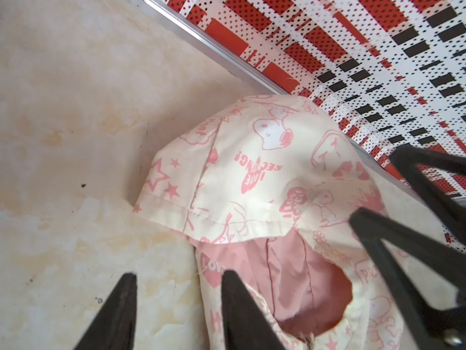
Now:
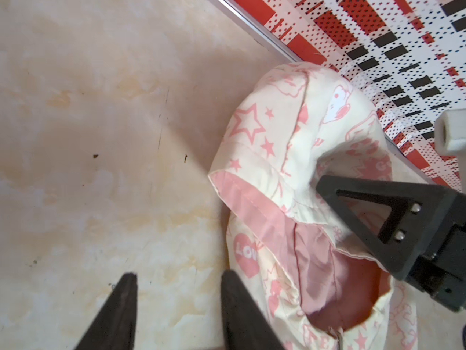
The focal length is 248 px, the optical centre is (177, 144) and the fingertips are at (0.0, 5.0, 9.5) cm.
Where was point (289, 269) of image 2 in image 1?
[256, 281]
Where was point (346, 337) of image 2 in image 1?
[317, 342]
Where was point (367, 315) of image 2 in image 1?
[337, 322]
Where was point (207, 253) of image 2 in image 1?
[185, 267]
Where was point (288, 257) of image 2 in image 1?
[261, 269]
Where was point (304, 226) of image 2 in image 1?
[278, 239]
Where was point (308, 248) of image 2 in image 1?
[281, 260]
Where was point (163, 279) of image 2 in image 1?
[145, 293]
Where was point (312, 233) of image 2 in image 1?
[286, 245]
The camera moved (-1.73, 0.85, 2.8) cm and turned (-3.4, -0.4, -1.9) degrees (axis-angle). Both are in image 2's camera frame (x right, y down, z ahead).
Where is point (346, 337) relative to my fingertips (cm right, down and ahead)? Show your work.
Same point in image 1: (317, 342)
Lens distortion: small
Without the rotation = (317, 342) rotated by (3.4, 0.4, 1.9) degrees = (307, 324)
Shift in x = 307 − 346 = -39 px
Pixels from centre = 307 − 177 = 130 px
Depth = (focal length × move right − pixels from centre × move ahead) / shift = (248 × (-1.73) − 130 × 2.8) / (-39) = (-429.04 − 364) / (-39) = -793.04 / (-39) = 20.3 cm
Right of the camera ≈ 13.9 cm
Down from the camera ≈ 14.8 cm
From the fingertips = (right, down, depth) − fingertips = (13.9, 14.8, 20.3) − (0.0, 5.0, 9.5) = (13.9, 9.8, 10.8) cm
Between the fingers? no
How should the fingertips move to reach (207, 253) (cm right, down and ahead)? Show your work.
Same point in image 1: (185, 267)
Lens distortion: small
Without the rotation = (185, 267) rotated by (3.4, 0.4, 1.9) degrees = (183, 249)
Shift in x = 183 − 207 = -24 px
Pixels from centre = 183 − 177 = 6 px
Depth = (focal length × move right − pixels from centre × move ahead) / shift = (248 × (-1.73) − 6 × 2.8) / (-24) = (-429.04 − 16.8) / (-24) = -445.84 / (-24) = 18.6 cm
Right of the camera ≈ 2.2 cm
Down from the camera ≈ 7.6 cm
From the fingertips = (right, down, depth) − fingertips = (2.2, 7.6, 18.6) − (0.0, 5.0, 9.5) = (2.2, 2.6, 9.1) cm
Between the fingers? no
